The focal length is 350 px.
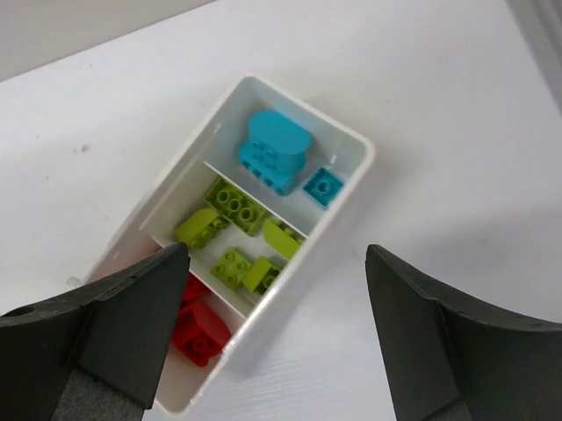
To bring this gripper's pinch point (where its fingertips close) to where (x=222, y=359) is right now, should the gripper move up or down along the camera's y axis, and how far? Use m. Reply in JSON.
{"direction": "down", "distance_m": 0.095}

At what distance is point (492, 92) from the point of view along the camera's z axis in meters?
0.352

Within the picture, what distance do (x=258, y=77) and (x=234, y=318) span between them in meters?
0.233

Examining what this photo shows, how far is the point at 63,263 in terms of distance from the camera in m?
0.408

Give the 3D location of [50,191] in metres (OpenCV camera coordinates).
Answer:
(-0.302, -0.021, 0.432)

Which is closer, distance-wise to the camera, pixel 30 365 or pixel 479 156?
pixel 30 365

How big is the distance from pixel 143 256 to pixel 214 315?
0.299ft

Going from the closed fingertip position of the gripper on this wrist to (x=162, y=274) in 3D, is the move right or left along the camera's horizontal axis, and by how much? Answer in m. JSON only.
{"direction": "left", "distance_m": 0.039}

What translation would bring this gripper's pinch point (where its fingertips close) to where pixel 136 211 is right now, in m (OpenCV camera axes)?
(-0.126, -0.016, 0.148)

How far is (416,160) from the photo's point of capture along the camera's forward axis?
35.3 centimetres

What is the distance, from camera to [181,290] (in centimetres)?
14.4

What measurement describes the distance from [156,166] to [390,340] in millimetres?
365

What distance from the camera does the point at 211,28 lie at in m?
0.435

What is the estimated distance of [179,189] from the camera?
32.4 centimetres

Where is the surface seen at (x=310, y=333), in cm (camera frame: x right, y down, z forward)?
(2.1, 12.4, 33.9)

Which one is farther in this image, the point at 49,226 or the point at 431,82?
the point at 49,226

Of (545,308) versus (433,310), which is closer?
(433,310)

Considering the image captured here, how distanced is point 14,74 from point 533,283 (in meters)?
0.680

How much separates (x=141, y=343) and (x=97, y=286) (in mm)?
23

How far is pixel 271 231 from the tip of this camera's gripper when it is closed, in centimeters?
18.1

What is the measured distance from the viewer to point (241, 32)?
42.5 centimetres

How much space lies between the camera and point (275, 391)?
335 millimetres

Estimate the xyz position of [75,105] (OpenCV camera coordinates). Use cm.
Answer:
(-28.3, -13.6, 45.2)

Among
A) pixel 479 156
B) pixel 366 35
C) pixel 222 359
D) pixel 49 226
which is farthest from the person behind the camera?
pixel 49 226

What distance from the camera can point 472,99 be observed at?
0.354 meters

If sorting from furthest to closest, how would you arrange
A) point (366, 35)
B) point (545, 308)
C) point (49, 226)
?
point (49, 226) → point (366, 35) → point (545, 308)

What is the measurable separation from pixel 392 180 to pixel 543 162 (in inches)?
5.59
